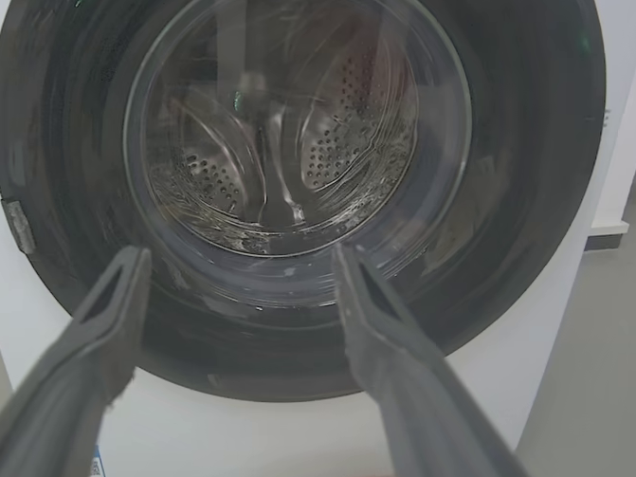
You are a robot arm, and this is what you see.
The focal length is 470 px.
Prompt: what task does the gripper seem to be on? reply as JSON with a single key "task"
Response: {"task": "approaching the front-loading washing machine, possibly to open its door"}

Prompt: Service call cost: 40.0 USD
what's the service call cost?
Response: The service call costs 40.0 USD.

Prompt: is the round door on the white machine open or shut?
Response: The round door looks shut.

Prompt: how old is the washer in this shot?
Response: Can't tell from the photo.

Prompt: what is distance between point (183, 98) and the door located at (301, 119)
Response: 11.1 centimeters

